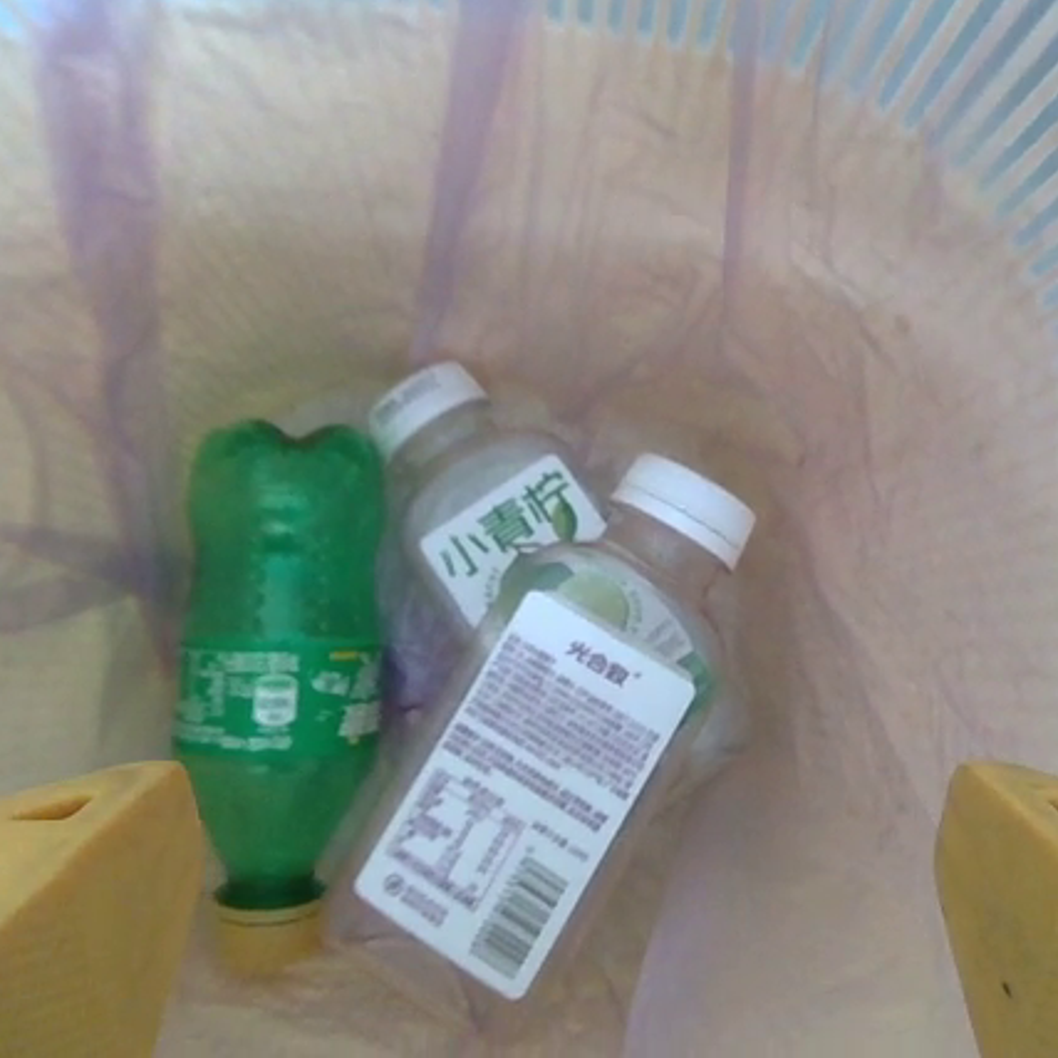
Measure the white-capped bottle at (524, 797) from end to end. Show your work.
Actual size ≈ 15.9 cm
Edges: (411, 989), (710, 484)
Size in the image = √((710 − 411)² + (989 − 484)²) = 587 px
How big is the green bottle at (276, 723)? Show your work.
Actual size ≈ 15.6 cm
Edges: (261, 973), (294, 439)
Size in the image = √((294 − 261)² + (973 − 439)²) = 535 px
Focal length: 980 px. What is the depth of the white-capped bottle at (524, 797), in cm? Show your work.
Depth = focal length × actual size / size in the image = 980 × 15.9 / 587 = 26.5 cm
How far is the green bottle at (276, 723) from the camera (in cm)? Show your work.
Depth = focal length × actual size / size in the image = 980 × 15.6 / 535 = 28.6 cm
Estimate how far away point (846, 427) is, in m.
0.249
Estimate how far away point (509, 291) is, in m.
0.283
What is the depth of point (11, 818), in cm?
7.9
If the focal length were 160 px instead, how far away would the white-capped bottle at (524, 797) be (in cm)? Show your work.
Depth = focal length × actual size / size in the image = 160 × 15.9 / 587 = 4.3 cm
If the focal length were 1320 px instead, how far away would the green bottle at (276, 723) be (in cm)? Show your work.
Depth = focal length × actual size / size in the image = 1320 × 15.6 / 535 = 38.5 cm
